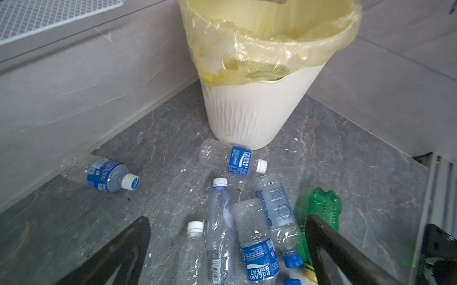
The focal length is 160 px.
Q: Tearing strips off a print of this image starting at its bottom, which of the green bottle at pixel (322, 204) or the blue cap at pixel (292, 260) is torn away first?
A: The blue cap
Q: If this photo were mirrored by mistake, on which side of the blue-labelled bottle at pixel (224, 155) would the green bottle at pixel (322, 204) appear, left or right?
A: Left
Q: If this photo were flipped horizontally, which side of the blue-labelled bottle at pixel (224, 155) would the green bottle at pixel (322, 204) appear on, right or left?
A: Left
